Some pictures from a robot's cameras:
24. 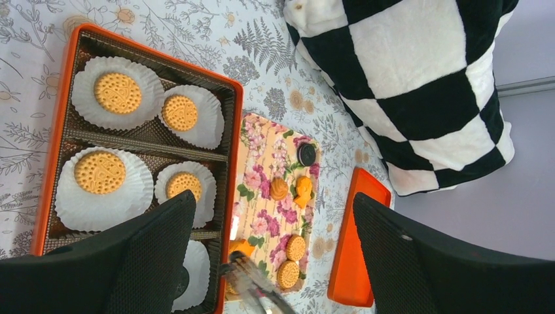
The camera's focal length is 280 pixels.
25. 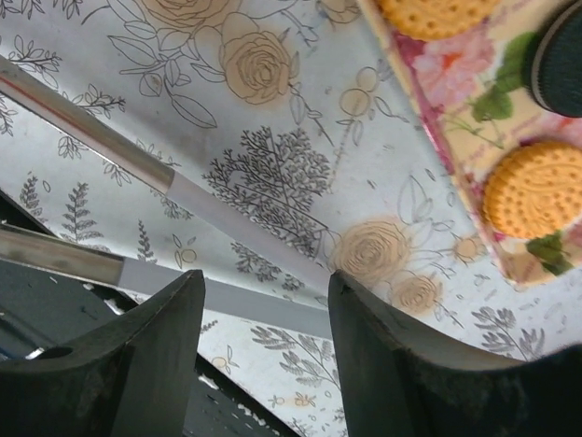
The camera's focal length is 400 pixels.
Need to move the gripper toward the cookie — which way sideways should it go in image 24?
Left

